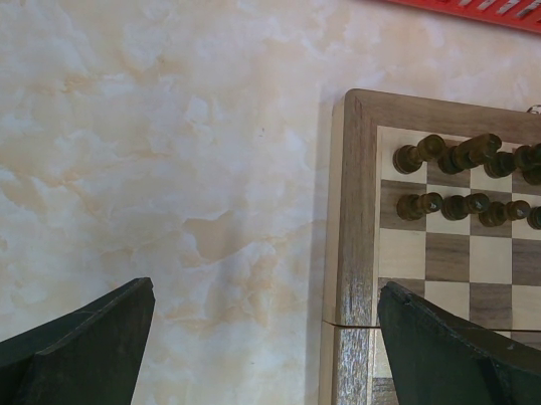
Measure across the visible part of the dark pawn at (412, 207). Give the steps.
Real size ≈ 2.7 cm
Opposite edges: (396, 209), (440, 205)
Size in the image = sqrt((440 - 396)^2 + (209 - 205)^2) = 44 px
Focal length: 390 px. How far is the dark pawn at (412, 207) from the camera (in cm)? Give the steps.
Depth = focal length * real size / size in the image = 390 * 2.7 / 44 = 23.9 cm
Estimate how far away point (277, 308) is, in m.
0.25
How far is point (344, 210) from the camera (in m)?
0.23
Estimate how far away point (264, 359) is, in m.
0.24
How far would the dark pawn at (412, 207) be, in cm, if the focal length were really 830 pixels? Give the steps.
Depth = focal length * real size / size in the image = 830 * 2.7 / 44 = 50.9 cm
